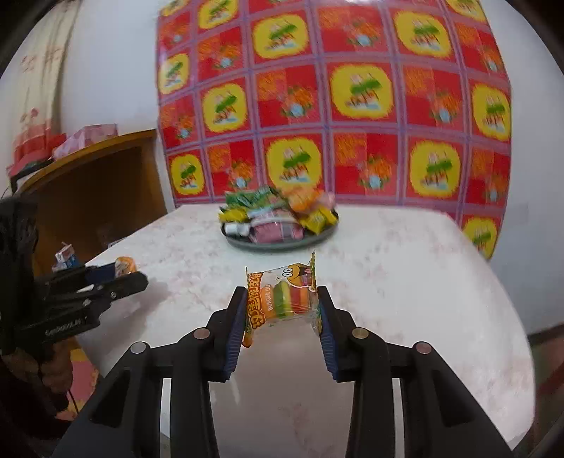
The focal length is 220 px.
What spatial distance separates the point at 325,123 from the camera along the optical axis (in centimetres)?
37.2

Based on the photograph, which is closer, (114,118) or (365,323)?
(365,323)

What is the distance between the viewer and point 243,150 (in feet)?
1.480

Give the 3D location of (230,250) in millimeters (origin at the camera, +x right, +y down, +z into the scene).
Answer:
(-72, 19, 289)

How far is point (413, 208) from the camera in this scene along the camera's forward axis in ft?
1.267

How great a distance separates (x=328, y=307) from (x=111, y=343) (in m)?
0.202

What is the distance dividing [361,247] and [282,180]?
25.5 centimetres

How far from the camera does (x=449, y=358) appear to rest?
0.101 m

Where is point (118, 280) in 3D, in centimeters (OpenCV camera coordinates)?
(-14.0, 3.8, 14.3)

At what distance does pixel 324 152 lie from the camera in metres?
0.400

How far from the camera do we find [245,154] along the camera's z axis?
45.3cm

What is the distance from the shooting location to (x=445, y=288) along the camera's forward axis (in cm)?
16.4

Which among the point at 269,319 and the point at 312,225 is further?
the point at 312,225

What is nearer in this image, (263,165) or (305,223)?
(305,223)

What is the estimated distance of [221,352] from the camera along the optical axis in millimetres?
71

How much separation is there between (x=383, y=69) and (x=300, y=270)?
40.7 cm

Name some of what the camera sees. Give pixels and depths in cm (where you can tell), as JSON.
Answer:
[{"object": "clear burger gummy packet", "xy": [284, 299]}, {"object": "wooden cabinet", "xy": [102, 183], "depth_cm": 56.7}, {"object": "cup", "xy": [123, 266], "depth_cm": 16.8}, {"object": "small carton", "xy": [65, 261]}]

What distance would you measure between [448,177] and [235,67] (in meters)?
0.505
